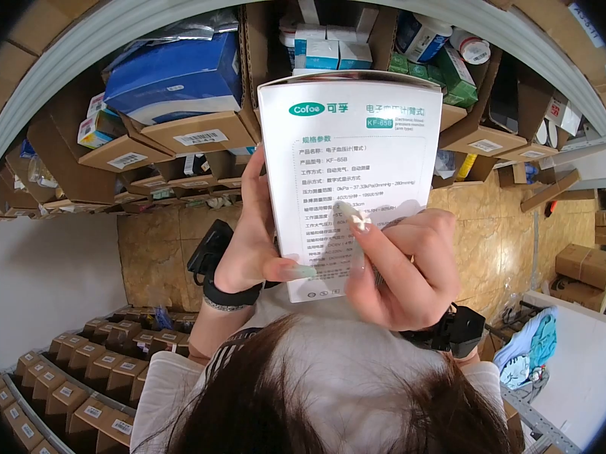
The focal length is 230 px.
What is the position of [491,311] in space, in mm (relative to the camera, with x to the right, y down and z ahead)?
(1673, 739, 1456)

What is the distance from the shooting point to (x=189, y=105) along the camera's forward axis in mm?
206

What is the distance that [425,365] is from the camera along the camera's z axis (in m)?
0.156

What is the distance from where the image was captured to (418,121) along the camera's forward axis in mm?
111

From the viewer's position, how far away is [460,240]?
1395mm

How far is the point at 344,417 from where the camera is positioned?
0.414 ft

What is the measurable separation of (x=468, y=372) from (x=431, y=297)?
190 mm

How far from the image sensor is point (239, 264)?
0.192 m

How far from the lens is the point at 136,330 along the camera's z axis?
2.831 feet

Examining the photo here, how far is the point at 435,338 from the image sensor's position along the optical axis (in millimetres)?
163

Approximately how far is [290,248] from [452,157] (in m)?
0.569

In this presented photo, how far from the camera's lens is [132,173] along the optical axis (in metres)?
0.512

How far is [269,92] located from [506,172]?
6.787 ft

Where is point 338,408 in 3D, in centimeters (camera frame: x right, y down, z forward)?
(2.7, 13.4, 13.3)

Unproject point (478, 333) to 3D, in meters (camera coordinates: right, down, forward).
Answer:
(0.139, 0.083, 0.130)

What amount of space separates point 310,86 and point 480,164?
0.684 metres

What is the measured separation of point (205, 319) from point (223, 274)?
9.5 centimetres

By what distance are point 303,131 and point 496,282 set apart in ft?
7.162
